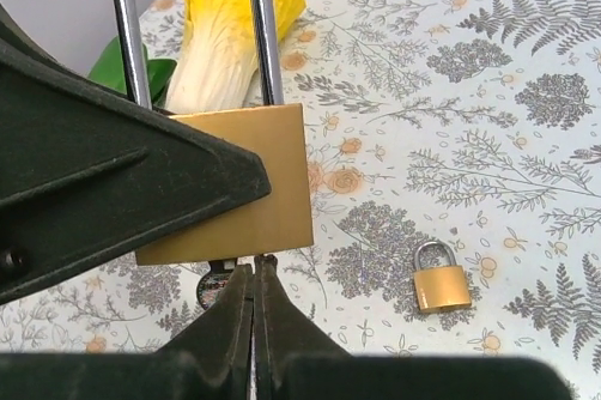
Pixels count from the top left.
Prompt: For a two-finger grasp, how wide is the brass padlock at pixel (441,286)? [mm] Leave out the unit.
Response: 35

